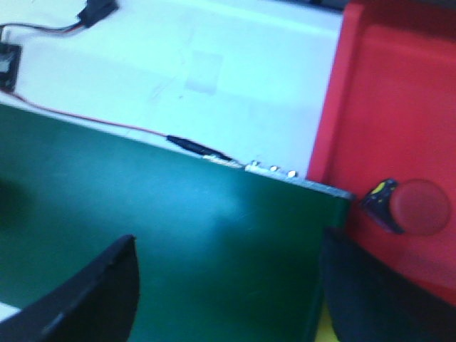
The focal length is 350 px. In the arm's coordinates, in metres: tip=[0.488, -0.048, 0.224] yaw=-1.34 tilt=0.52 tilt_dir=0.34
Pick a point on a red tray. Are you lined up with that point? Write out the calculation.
Red tray: at (388, 122)
Going straight down, the gripper lands at: (245, 237)
Gap right in the image ≈ 0.128 m
Gap up in the image ≈ 0.094 m
Image right, in the arm's axes = (cos(yaw), sin(yaw)) = (cos(-1.34), sin(-1.34)) = (0.229, -0.973)
Image up, in the arm's axes = (-sin(yaw), cos(yaw)) = (0.973, 0.229)
Move = gap right × image right + gap up × image up = 0.128 × (0.229, -0.973) + 0.094 × (0.973, 0.229) = (0.121, -0.103) m
Goal = tip + move = (0.488, -0.048) + (0.121, -0.103) = (0.609, -0.151) m
Length of the move = √(0.121² + (-0.103)²) = 0.159 m
Lined up (within 0.02 m)? 0.159 ≥ 0.02, so no
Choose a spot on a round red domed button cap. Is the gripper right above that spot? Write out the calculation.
Round red domed button cap: at (420, 206)
Going straight down, the gripper lands at: (245, 237)
Gap right in the image ≈ 0.116 m
Gap up in the image ≈ 0.019 m
Image right, in the arm's axes = (cos(yaw), sin(yaw)) = (cos(-1.34), sin(-1.34)) = (0.229, -0.973)
Image up, in the arm's axes = (-sin(yaw), cos(yaw)) = (0.973, 0.229)
Move = gap right × image right + gap up × image up = 0.116 × (0.229, -0.973) + 0.019 × (0.973, 0.229) = (0.045, -0.109) m
Goal = tip + move = (0.488, -0.048) + (0.045, -0.109) = (0.533, -0.157) m
Length of the move = √(0.045² + (-0.109)²) = 0.118 m
Lined up (within 0.02 m)? 0.118 ≥ 0.02, so no
